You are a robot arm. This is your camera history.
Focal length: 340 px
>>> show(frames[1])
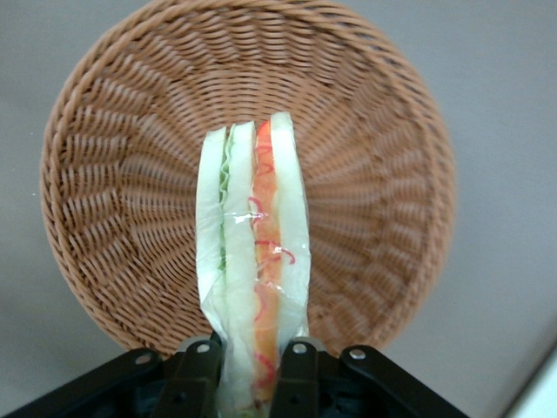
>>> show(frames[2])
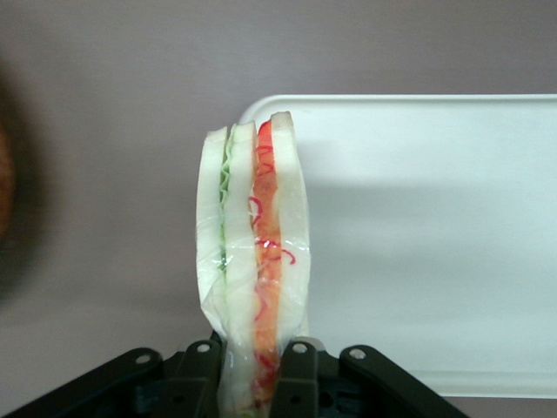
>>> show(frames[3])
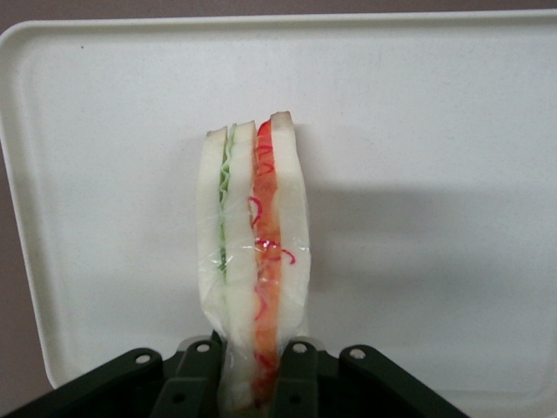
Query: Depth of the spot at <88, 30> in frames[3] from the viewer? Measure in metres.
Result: The distance between the lens and the spot at <88, 30> in frames[3] is 0.199 meters.
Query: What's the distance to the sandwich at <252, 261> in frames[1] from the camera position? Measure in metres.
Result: The photo places the sandwich at <252, 261> in frames[1] at a depth of 0.146 meters.
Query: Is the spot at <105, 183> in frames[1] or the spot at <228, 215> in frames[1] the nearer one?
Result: Checking the spot at <105, 183> in frames[1] against the spot at <228, 215> in frames[1], the one with less depth is the spot at <228, 215> in frames[1].
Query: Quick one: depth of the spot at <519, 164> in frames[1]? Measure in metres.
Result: Seen from the camera, the spot at <519, 164> in frames[1] lies at a depth of 0.279 meters.
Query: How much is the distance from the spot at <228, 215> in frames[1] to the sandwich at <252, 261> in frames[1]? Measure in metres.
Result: Straight-line distance, the spot at <228, 215> in frames[1] to the sandwich at <252, 261> in frames[1]: 0.025 meters.
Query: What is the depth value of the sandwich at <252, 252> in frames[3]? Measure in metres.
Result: Measured from the camera, the sandwich at <252, 252> in frames[3] is 0.142 meters away.
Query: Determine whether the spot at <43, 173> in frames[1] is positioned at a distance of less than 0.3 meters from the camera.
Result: yes
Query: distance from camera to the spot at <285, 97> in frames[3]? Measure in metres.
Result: From where the picture was taken, the spot at <285, 97> in frames[3] is about 0.204 meters away.
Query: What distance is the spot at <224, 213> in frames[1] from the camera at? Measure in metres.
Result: The range from the camera to the spot at <224, 213> in frames[1] is 0.156 meters.
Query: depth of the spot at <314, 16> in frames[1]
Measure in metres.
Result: The distance from the camera to the spot at <314, 16> in frames[1] comes out to 0.206 meters.
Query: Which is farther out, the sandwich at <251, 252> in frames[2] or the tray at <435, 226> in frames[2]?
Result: For the sandwich at <251, 252> in frames[2] versus the tray at <435, 226> in frames[2], the deeper object is the tray.
